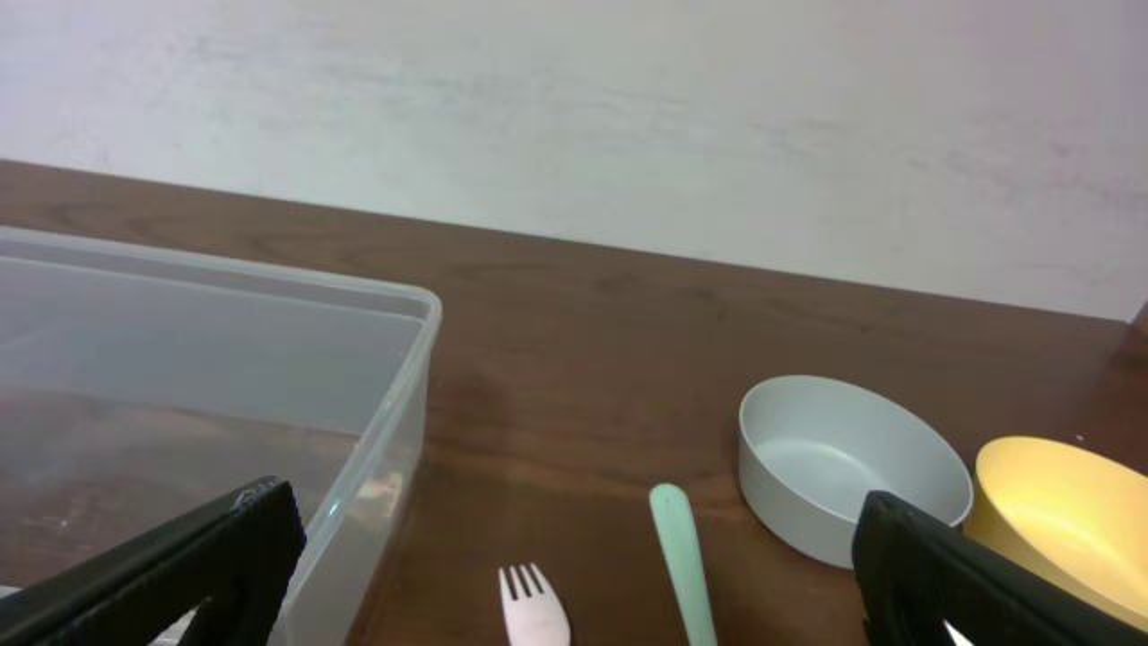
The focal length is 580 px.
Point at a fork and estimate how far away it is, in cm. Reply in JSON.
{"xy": [531, 612], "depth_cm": 24.8}
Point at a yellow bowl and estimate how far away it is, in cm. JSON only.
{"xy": [1059, 519], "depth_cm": 33.3}
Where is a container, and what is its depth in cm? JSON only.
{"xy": [834, 445], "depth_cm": 36.6}
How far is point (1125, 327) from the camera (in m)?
0.59
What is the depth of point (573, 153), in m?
0.57
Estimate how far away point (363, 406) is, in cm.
32.6
